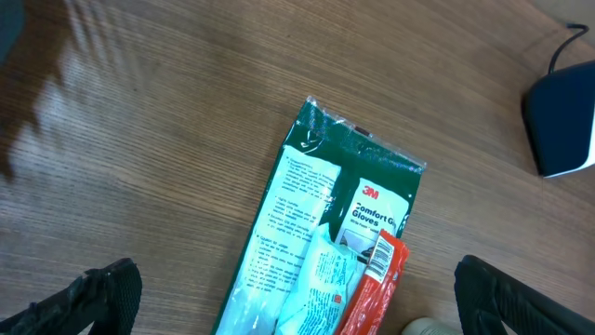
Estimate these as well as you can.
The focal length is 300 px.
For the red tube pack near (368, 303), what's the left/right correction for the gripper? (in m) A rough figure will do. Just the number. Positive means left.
-0.05
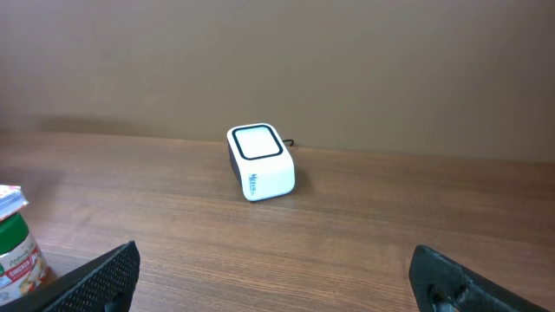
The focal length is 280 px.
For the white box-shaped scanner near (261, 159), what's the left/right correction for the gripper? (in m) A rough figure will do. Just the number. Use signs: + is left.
0.02
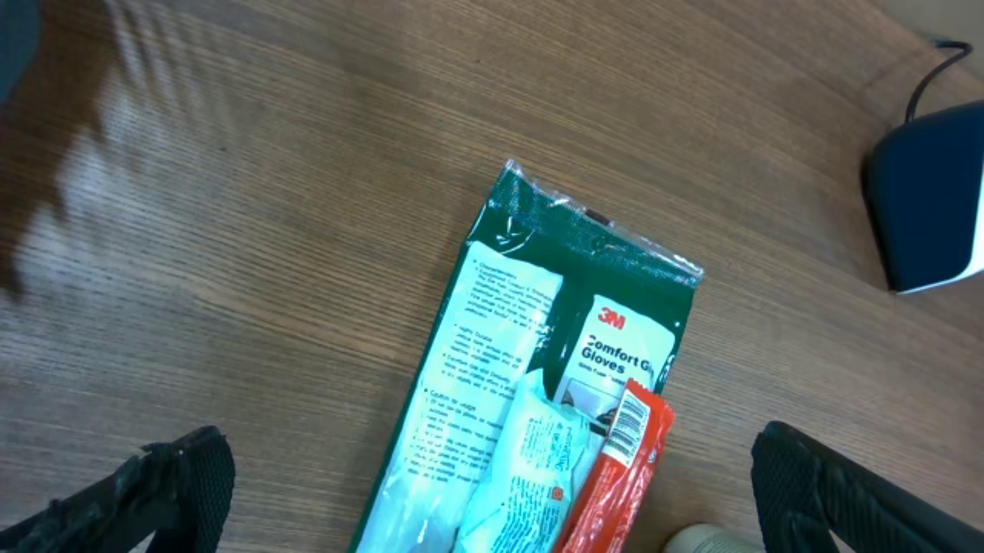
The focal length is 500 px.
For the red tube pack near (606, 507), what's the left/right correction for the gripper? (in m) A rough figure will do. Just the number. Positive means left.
-0.05
